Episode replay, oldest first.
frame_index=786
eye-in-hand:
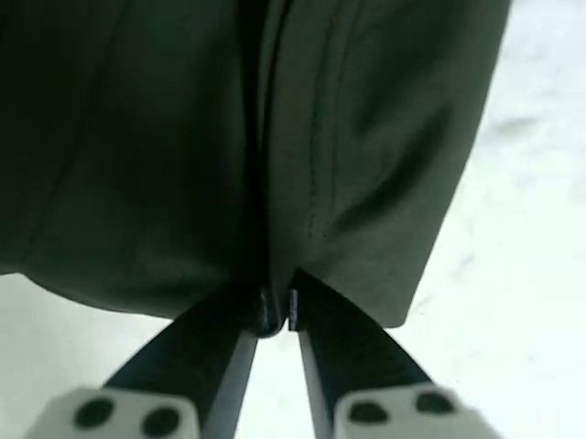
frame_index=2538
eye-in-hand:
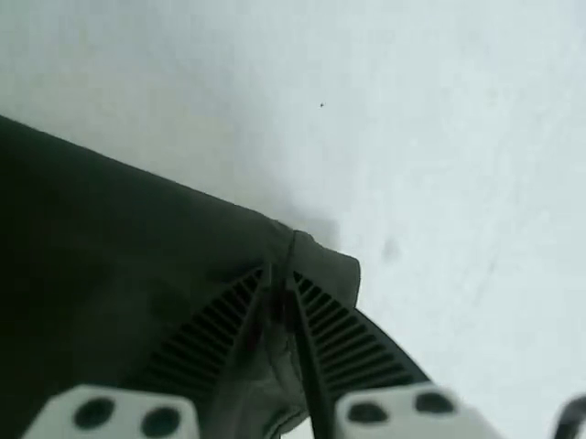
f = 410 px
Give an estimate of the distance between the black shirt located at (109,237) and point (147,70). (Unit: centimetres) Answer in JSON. {"estimate_cm": 5.8}
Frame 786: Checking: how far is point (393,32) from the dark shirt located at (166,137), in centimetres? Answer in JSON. {"estimate_cm": 7.3}
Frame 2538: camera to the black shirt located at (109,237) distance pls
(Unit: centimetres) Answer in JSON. {"estimate_cm": 14.4}
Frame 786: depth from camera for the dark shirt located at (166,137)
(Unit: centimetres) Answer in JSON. {"estimate_cm": 12.8}
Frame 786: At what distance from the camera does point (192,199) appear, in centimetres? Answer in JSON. {"estimate_cm": 13.5}
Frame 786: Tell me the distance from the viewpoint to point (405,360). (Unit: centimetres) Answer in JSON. {"estimate_cm": 9.1}
